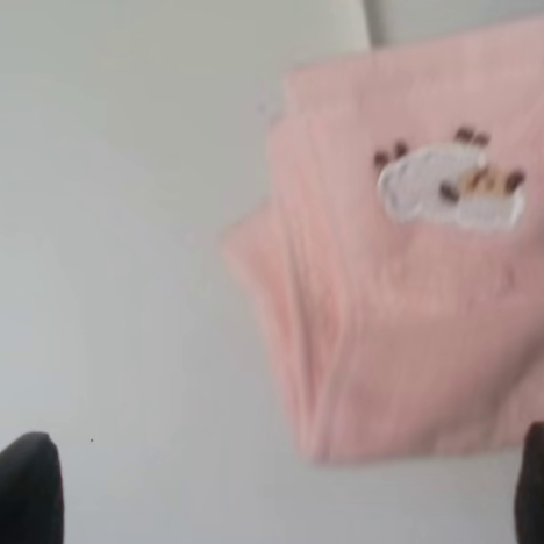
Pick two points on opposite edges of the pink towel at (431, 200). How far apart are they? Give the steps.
True size ~ 19.8 cm
Endpoints: (419, 47), (452, 452)
Size in pixels = sqrt((452 - 419)**2 + (452 - 47)**2) = 406 px
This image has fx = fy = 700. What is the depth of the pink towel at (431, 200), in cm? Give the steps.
Depth = focal length * true size / size in pixels = 700 * 19.8 / 406 = 34.1 cm
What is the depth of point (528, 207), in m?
0.332
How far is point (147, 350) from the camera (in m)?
0.361
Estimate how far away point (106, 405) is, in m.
0.363
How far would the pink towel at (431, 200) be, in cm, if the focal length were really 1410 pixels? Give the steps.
Depth = focal length * true size / size in pixels = 1410 * 19.8 / 406 = 68.8 cm
